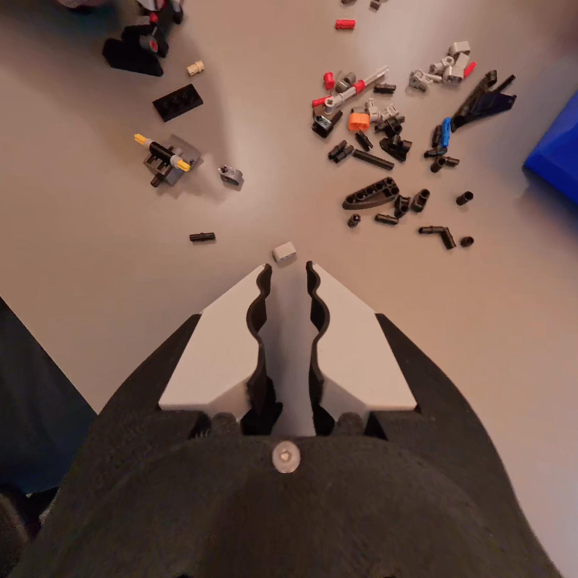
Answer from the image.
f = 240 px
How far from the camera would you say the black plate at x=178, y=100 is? 17.7 cm
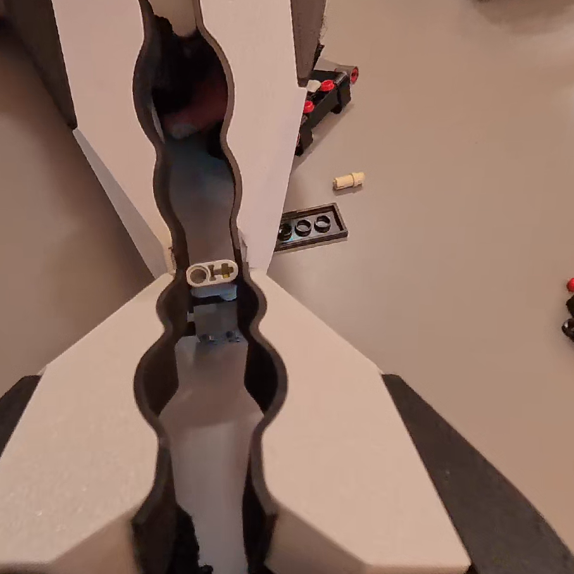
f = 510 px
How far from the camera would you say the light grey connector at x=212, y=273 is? 14.7 cm
